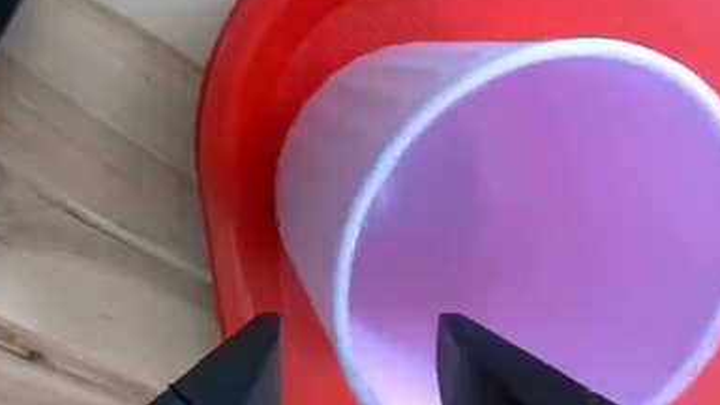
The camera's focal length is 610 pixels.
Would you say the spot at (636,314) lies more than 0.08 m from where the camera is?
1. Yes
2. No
1
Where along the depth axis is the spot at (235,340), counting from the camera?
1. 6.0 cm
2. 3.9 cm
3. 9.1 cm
3
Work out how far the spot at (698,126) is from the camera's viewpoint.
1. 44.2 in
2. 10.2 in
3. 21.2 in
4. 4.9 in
4
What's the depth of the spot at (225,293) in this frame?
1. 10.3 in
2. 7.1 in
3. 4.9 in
2
